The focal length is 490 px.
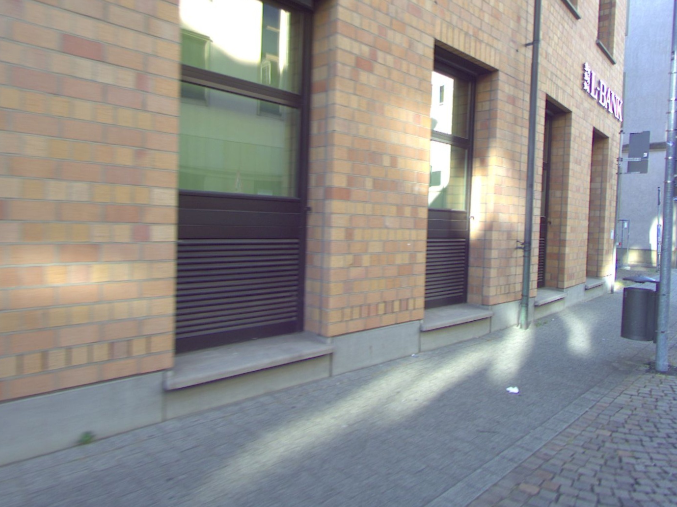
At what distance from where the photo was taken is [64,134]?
301 centimetres

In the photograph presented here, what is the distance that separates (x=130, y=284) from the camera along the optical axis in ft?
11.0

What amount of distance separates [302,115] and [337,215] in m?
0.98

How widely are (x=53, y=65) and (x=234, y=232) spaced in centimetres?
181

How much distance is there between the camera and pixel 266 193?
4498mm

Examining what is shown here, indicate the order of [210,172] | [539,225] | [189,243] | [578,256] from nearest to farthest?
[189,243]
[210,172]
[539,225]
[578,256]

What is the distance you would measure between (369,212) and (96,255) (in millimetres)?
2563

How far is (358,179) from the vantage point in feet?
15.6

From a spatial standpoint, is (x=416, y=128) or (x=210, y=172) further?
(x=416, y=128)

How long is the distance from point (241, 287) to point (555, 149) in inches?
274

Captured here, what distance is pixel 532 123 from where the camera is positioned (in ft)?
22.6

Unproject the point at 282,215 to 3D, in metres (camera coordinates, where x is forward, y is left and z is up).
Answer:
(4.61, 0.52, 0.35)

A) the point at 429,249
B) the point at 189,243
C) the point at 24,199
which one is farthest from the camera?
the point at 429,249

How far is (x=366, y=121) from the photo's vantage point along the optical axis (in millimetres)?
4775

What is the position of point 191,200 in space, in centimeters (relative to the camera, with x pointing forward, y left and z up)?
(397, 119, 41)

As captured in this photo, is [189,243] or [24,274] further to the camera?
[189,243]

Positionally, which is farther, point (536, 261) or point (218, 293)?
point (536, 261)

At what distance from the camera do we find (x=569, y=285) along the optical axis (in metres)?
9.01

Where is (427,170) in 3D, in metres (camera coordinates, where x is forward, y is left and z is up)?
(5.51, -1.02, 0.92)

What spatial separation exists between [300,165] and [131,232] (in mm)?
1845

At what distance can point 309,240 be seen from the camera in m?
4.80

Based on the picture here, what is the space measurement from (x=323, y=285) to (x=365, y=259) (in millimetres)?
534

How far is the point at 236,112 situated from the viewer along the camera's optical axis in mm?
4447
